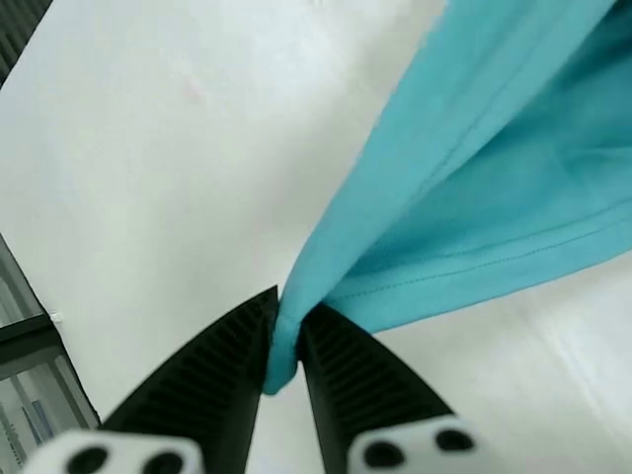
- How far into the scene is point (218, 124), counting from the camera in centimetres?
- 32.9 cm
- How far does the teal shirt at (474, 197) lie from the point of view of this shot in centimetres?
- 21.8 cm
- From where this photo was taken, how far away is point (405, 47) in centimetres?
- 26.3 cm
